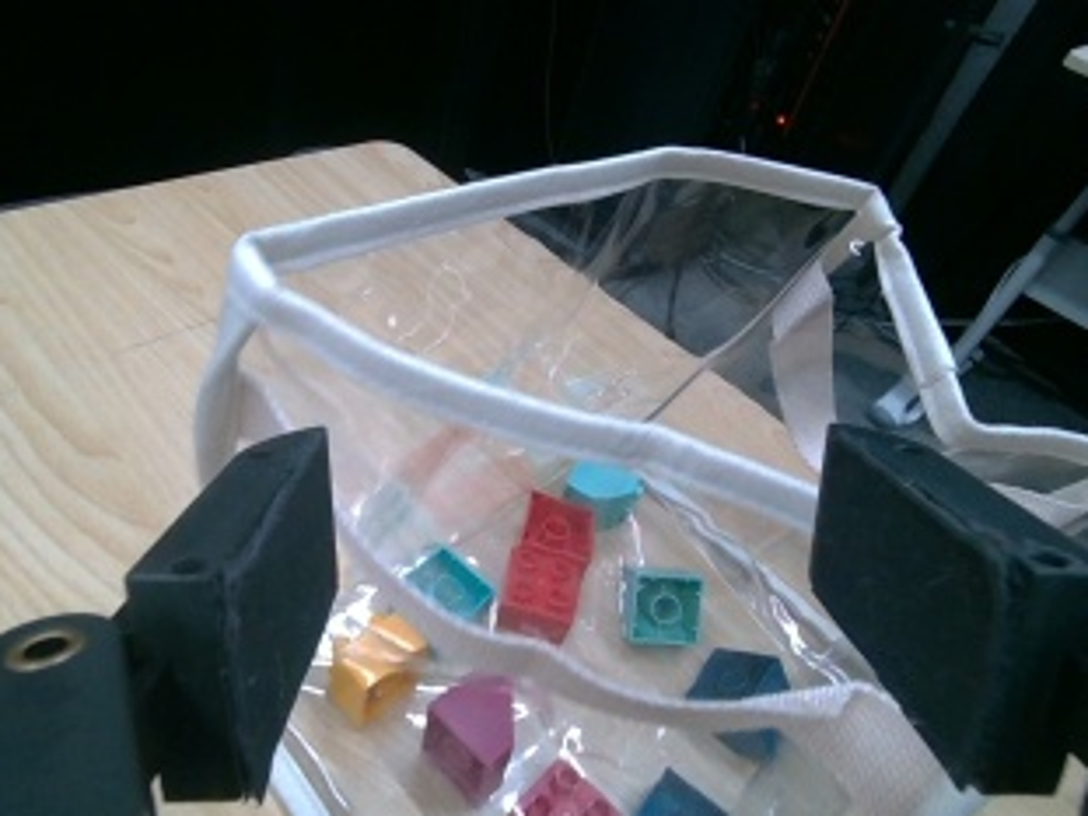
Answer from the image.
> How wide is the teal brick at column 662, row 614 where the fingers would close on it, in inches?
Probably around 1.4 in.
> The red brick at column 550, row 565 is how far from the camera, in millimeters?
About 346 mm.
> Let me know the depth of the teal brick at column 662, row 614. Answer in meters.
Somewhere near 0.350 m.
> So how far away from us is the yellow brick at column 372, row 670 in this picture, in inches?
11.0 in, roughly.
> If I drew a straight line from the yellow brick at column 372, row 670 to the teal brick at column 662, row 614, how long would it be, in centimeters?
About 14.0 cm apart.
